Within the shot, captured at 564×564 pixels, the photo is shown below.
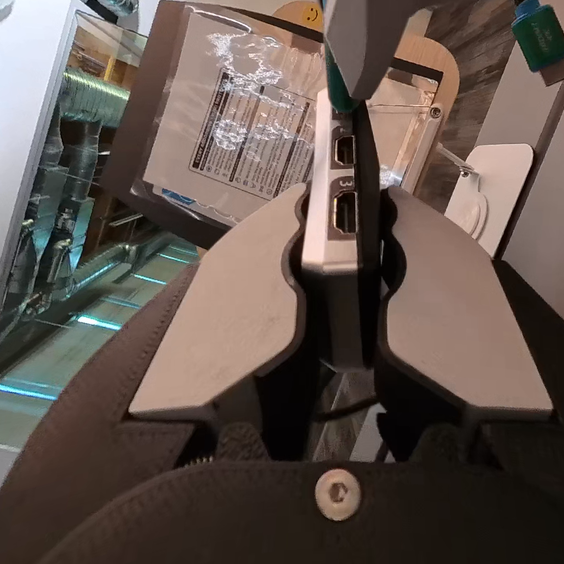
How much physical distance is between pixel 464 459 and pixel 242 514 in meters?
0.034

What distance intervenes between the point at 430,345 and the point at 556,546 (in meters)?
0.033

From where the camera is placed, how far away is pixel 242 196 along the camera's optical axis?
1.566 ft

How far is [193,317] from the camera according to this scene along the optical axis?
0.086 m

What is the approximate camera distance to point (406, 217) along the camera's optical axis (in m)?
0.103

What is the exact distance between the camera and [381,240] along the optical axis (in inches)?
4.44

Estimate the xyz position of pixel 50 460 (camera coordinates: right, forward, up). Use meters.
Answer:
(-0.032, 0.069, -0.024)

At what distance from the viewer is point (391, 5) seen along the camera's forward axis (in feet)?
0.243

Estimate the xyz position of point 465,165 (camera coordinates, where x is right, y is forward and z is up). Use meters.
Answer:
(0.252, 0.491, 0.159)

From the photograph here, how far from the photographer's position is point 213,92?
45.8cm

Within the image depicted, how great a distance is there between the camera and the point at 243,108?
1.484 feet

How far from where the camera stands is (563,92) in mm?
373

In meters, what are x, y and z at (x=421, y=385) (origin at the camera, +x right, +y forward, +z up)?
(0.024, 0.068, -0.017)

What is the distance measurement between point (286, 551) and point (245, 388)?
0.084 feet

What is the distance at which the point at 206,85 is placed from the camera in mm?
459
